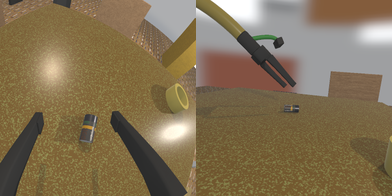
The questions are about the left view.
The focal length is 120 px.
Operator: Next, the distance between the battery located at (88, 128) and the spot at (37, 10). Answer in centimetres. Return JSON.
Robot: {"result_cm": 50.7}
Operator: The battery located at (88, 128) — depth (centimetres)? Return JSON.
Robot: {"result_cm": 20.0}
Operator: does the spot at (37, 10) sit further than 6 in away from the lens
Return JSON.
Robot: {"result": true}
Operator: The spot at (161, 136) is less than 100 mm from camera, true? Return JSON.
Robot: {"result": false}
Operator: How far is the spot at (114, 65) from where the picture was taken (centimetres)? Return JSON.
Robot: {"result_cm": 33.2}
